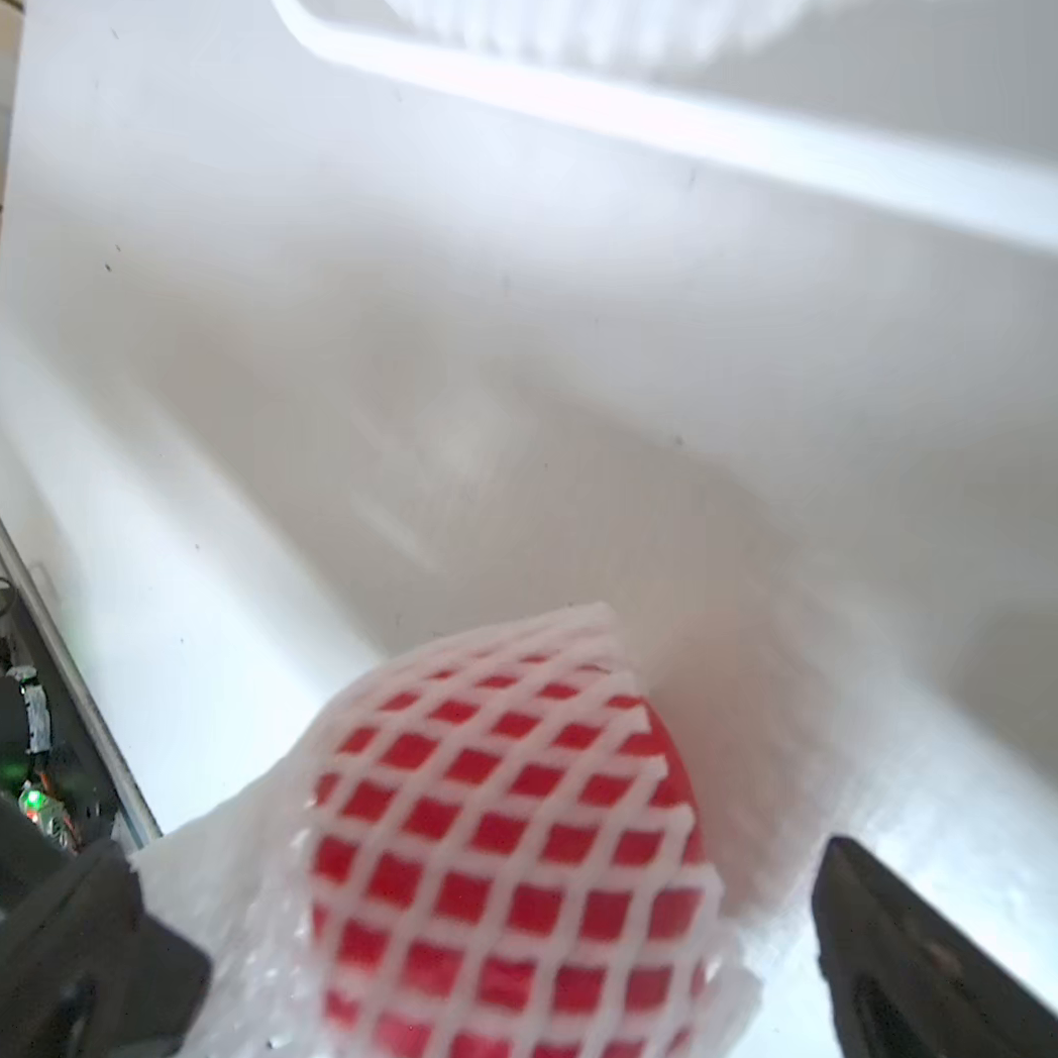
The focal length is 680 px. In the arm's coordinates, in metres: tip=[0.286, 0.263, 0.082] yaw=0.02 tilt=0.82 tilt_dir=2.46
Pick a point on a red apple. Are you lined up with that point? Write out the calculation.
Red apple: at (507, 846)
Spot straight below the gripper: (563, 819)
Error right in the picture ~ -0.005 m
Error up in the picture ~ -0.002 m
Picture right, in the arm's axes = (cos(yaw), sin(yaw)) = (cos(0.02), sin(0.02)) = (1.000, 0.020)
Picture up, in the arm's axes = (-sin(yaw), cos(yaw)) = (-0.020, 1.000)
Move = error right * picture right + error up * picture up = -0.005 * (1.000, 0.020) + (-0.002) * (-0.020, 1.000) = (-0.005, -0.002) m
Goal = tip + move = (0.286, 0.263) + (-0.005, -0.002) = (0.281, 0.261) m
Length of the move = sqrt((-0.005)**2 + (-0.002)**2) = 0.005 m
Lined up (within 0.02 m)? 0.005 < 0.02, so yes
